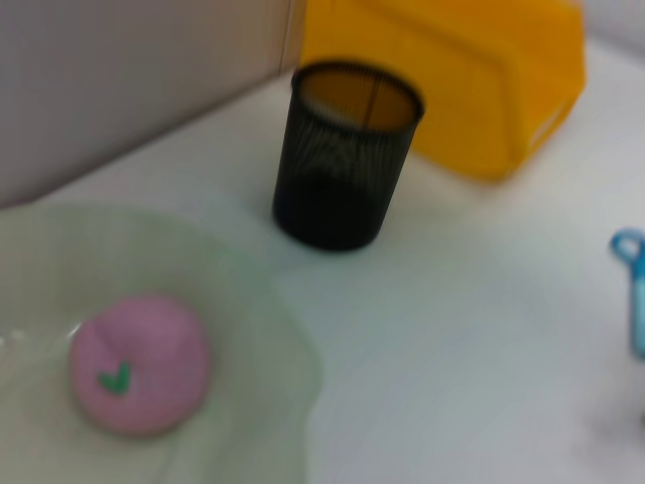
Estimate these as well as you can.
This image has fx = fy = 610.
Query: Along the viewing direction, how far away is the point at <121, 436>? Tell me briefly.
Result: Measured from the camera, the point at <121, 436> is 0.301 m away.
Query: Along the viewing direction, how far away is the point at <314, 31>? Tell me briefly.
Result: Measured from the camera, the point at <314, 31> is 0.507 m away.
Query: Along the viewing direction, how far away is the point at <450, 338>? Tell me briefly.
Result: Measured from the camera, the point at <450, 338> is 0.380 m away.
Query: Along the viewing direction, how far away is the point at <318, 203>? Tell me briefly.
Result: Measured from the camera, the point at <318, 203> is 0.389 m away.
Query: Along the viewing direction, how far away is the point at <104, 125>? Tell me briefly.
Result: Measured from the camera, the point at <104, 125> is 0.424 m away.
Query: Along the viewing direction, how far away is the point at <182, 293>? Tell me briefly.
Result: Measured from the camera, the point at <182, 293> is 0.328 m away.
